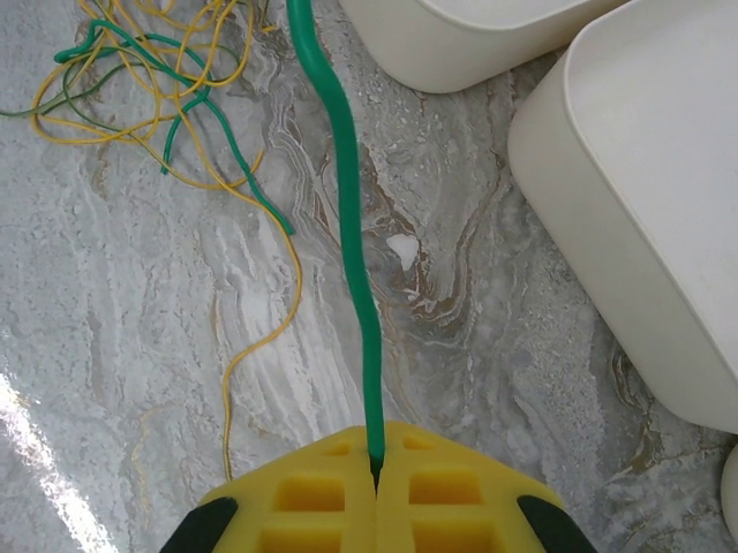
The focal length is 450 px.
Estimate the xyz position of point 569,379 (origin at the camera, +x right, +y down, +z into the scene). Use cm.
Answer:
(12.2, 6.3, 27.6)

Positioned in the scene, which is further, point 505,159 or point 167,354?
point 505,159

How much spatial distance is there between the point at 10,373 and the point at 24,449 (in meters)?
0.035

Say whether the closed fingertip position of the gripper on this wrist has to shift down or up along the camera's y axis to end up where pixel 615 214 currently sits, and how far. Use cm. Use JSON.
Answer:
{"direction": "up", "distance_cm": 6.6}

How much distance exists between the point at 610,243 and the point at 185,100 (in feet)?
0.802

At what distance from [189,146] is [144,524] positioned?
7.54 inches

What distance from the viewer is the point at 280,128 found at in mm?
260

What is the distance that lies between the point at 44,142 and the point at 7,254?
0.060m

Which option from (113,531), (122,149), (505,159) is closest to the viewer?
(113,531)

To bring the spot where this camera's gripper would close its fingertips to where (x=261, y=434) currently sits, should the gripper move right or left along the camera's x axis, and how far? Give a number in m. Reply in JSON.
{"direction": "left", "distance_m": 0.057}

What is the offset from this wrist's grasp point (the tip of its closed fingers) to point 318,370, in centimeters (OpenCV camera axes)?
(-2.9, 1.5, 14.8)

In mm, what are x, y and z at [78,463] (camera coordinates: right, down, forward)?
(-136, 87, 207)

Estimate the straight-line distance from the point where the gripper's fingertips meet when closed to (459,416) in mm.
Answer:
175

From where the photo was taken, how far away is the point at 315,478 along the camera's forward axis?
7.1cm

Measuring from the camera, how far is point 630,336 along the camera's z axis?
0.868 feet

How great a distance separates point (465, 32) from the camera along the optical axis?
0.215 metres

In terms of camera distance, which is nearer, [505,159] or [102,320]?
[102,320]

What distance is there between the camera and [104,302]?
22.2cm

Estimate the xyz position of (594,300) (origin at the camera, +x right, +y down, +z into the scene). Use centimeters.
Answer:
(13.8, 1.4, 27.6)

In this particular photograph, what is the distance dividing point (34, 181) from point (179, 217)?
0.233 ft

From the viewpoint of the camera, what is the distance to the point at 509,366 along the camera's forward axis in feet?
0.879

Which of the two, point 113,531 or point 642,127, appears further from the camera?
point 642,127

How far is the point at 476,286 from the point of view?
0.272 metres

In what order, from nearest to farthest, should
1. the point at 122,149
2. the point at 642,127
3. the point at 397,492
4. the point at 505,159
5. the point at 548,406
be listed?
the point at 397,492 → the point at 122,149 → the point at 548,406 → the point at 505,159 → the point at 642,127

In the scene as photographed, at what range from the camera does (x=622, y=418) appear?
0.918ft

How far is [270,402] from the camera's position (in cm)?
23.2

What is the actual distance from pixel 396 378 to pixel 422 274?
0.062 meters
